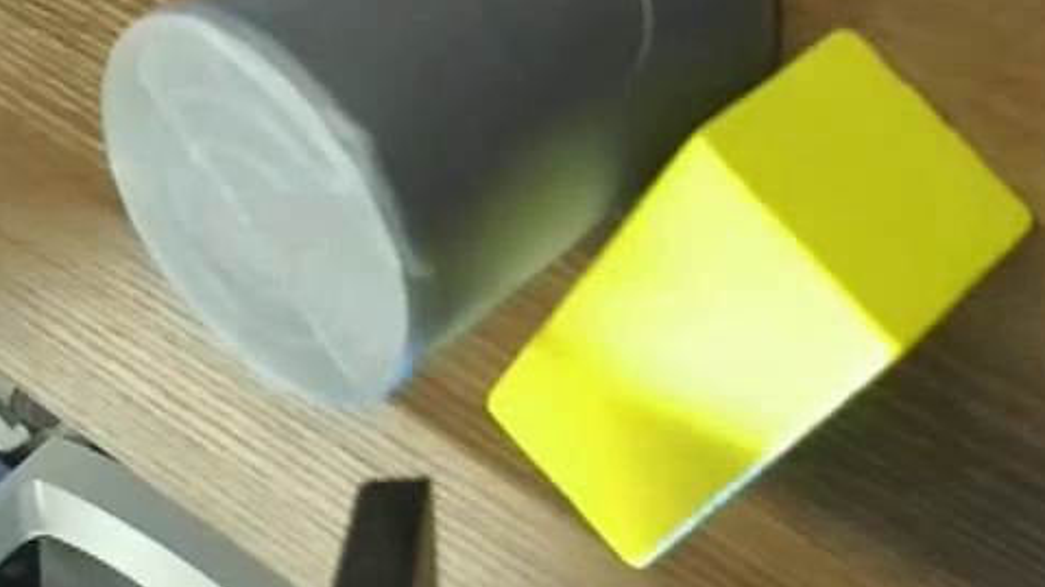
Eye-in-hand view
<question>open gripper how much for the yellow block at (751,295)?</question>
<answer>2.9 cm</answer>
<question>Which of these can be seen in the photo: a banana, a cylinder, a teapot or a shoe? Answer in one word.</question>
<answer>Cylinder</answer>
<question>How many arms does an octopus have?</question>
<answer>An octopus has eight arms.</answer>
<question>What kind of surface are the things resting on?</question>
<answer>A brown wood-grain surface</answer>
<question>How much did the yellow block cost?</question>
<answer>I can't tell the yellow block's price from a photo.</answer>
